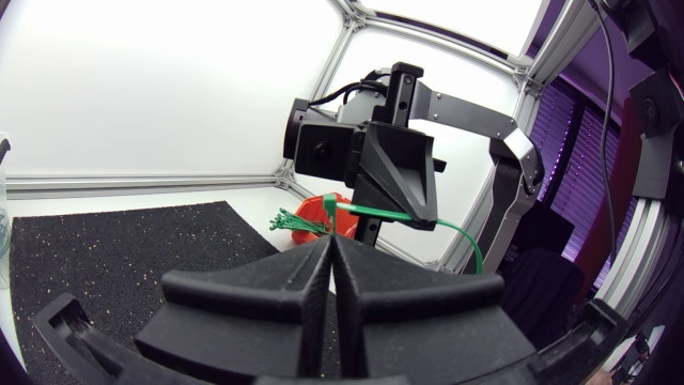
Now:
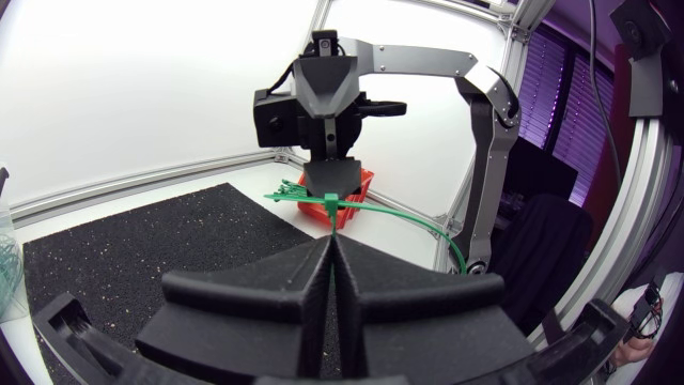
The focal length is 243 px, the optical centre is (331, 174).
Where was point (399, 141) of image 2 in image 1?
hidden
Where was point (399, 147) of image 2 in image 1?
hidden
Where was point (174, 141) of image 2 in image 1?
[179, 150]
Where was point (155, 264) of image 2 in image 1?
[142, 271]
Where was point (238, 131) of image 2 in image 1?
[245, 149]
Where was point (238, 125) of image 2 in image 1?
[244, 145]
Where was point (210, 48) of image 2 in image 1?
[228, 63]
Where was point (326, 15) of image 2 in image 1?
[346, 48]
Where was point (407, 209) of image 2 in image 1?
[400, 251]
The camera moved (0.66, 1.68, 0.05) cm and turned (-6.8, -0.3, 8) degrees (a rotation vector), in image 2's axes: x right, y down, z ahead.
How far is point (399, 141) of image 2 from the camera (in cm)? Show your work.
Match in image 1: hidden, so can't triangulate
Estimated depth ≈ 79.6 cm
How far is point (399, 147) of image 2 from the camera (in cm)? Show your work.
Match in image 1: hidden, so can't triangulate
Estimated depth ≈ 80.0 cm
